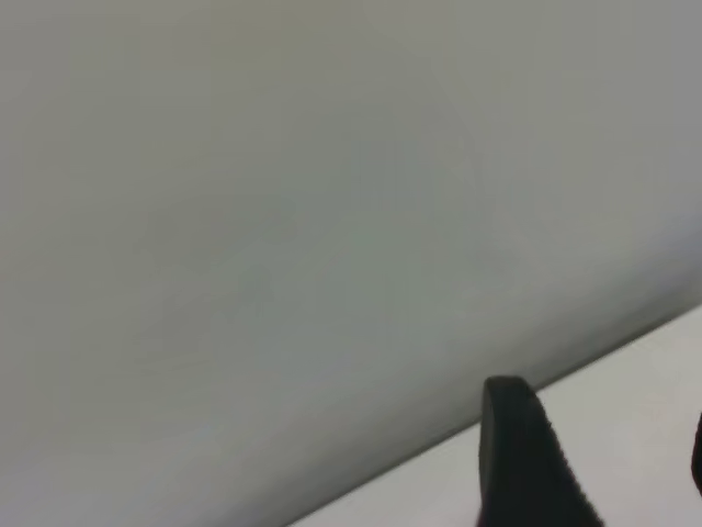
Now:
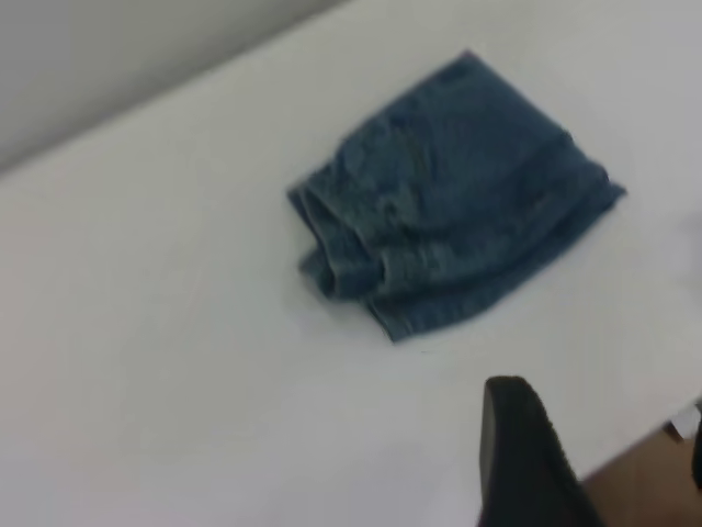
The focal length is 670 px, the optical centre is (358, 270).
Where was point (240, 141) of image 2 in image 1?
out of view
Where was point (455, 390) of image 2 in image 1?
out of view
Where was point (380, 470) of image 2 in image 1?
out of view
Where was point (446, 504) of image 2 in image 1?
out of view
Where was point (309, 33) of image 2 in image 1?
[384, 498]
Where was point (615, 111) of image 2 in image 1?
out of view
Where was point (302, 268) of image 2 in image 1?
out of view
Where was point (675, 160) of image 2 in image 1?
out of view
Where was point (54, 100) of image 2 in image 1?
out of view
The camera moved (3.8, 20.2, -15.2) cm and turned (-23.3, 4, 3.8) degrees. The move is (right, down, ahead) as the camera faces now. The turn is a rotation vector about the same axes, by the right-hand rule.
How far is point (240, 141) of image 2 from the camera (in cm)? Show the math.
Same point in image 1: out of view, so can't triangulate
Estimated depth ≈ 63.0 cm
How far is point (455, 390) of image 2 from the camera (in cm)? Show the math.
Same point in image 1: out of view, so can't triangulate
Estimated depth ≈ 50.2 cm
